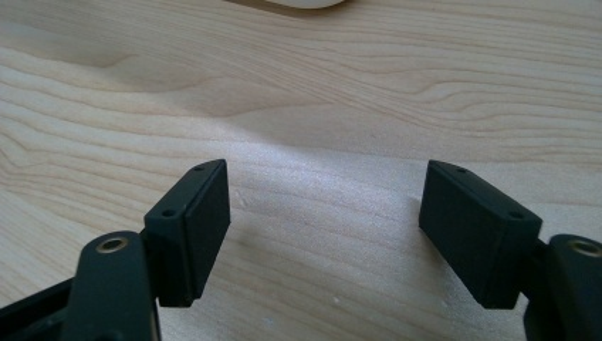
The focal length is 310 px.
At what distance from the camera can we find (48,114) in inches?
5.87

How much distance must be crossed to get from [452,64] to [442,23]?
0.03 m

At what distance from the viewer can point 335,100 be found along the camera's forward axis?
132mm

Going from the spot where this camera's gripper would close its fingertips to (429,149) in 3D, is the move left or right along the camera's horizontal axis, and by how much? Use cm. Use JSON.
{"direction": "right", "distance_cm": 4.0}

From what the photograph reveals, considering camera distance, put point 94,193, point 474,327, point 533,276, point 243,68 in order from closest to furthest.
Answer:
1. point 533,276
2. point 474,327
3. point 94,193
4. point 243,68

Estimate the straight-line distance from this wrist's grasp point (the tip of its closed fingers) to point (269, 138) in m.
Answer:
0.03

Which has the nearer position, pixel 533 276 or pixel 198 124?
pixel 533 276

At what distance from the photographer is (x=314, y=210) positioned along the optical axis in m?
0.11

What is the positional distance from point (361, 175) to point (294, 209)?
2.8 cm

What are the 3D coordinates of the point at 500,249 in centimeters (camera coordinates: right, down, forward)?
(4.1, 1.6, 6.3)

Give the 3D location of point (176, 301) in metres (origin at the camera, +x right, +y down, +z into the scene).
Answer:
(-0.029, 0.030, 0.071)

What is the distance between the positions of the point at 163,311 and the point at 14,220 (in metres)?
0.08

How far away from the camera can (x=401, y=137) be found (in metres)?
0.12

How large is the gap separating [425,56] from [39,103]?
188mm

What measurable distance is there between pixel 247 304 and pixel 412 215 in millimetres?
62

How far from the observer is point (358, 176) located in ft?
0.38

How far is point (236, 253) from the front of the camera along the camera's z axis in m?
0.11

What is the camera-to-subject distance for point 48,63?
167mm

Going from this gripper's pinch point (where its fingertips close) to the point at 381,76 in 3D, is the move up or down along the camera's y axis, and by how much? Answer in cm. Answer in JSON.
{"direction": "up", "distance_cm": 4.8}

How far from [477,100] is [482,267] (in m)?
0.08

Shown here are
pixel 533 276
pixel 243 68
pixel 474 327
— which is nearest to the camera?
pixel 533 276

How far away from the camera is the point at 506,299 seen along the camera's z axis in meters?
0.07

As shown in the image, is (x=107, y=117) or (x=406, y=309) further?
(x=107, y=117)

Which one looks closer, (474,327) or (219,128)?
(474,327)

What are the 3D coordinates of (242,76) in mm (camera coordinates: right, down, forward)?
(-28, -44, 145)

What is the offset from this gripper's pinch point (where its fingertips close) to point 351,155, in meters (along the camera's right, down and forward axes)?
(0.011, -0.012, 0.007)

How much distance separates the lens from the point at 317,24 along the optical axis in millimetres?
155
